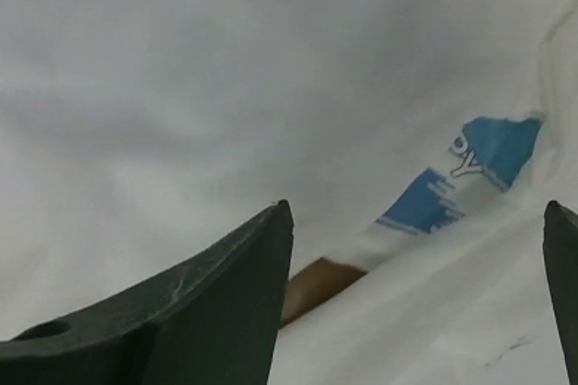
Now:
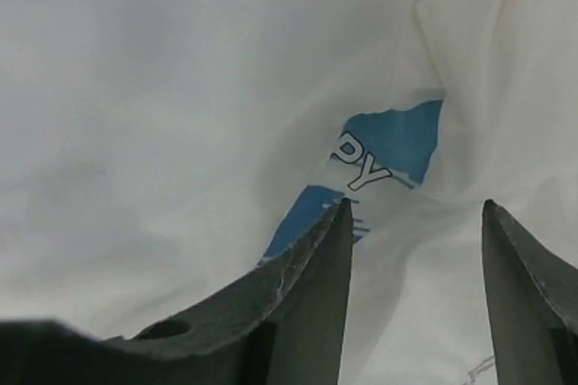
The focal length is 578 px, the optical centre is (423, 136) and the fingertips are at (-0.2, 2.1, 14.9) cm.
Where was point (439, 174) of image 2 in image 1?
[525, 179]
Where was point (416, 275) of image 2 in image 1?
[486, 259]
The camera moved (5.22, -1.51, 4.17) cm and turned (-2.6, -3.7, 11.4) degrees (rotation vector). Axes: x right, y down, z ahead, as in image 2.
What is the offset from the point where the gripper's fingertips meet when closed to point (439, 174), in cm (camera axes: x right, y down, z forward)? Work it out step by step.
Same point in image 1: (525, 179)
Lens distortion: small
Without the rotation = (525, 179) rotated by (2.6, 3.7, -11.4) degrees = (568, 128)
Parallax in x = 568 - 439 = 129 px
Pixels from centre = 568 - 423 = 145 px
Depth = (focal length * move right - pixels from centre * move ahead) / parallax = (578 * 5.22 - 145 * 4.17) / 129 = (3017.16 - 604.65) / 129 = 2412.51 / 129 = 18.7 cm
Right of the camera = (x - centre x) * depth / focal length = (439 - 423) * 18.7 / 578 = 0.5 cm
Down from the camera = (y - centre y) * depth / focal length = (174 - 136) * 18.7 / 578 = 1.2 cm
From the fingertips = (right, down, depth) - fingertips = (0.5, 1.2, 18.7) - (-0.2, 2.1, 14.9) = (0.7, -0.9, 3.8) cm
Would the fingertips close on that exact spot? no
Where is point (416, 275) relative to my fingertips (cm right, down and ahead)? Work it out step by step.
Same point in image 1: (486, 259)
Lens distortion: small
Without the rotation = (486, 259) rotated by (2.6, 3.7, -11.4) degrees = (544, 215)
Parallax in x = 544 - 416 = 128 px
Pixels from centre = 544 - 423 = 121 px
Depth = (focal length * move right - pixels from centre * move ahead) / parallax = (578 * 5.22 - 121 * 4.17) / 128 = (3017.16 - 504.57) / 128 = 2512.59 / 128 = 19.6 cm
Right of the camera = (x - centre x) * depth / focal length = (416 - 423) * 19.6 / 578 = -0.2 cm
Down from the camera = (y - centre y) * depth / focal length = (275 - 136) * 19.6 / 578 = 4.7 cm
From the fingertips = (right, down, depth) - fingertips = (-0.2, 4.7, 19.6) - (-0.2, 2.1, 14.9) = (0.0, 2.6, 4.7) cm
Would the fingertips close on that exact spot? no
